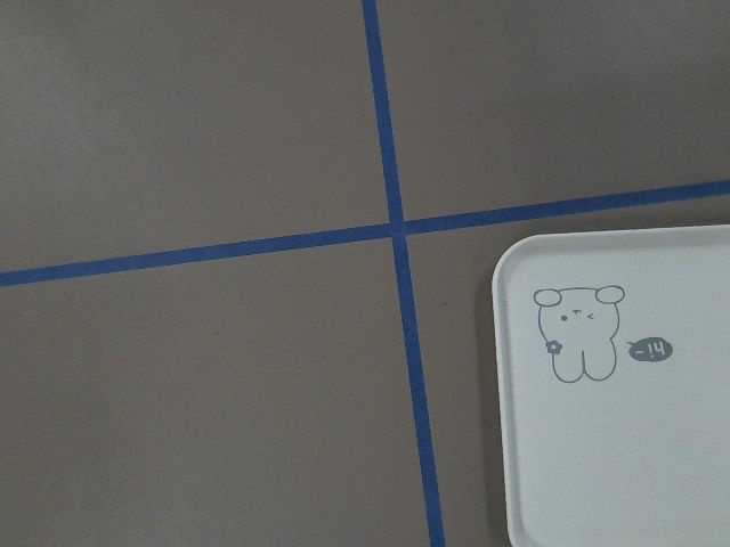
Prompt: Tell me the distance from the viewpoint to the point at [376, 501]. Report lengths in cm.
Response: 35.5 cm

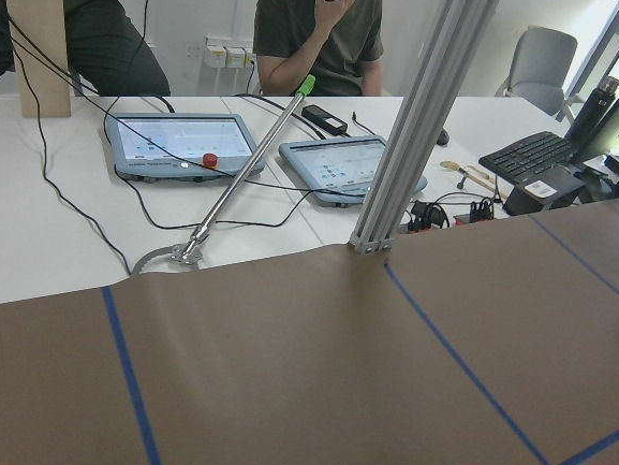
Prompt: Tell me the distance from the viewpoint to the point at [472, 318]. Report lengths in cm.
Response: 72.8 cm

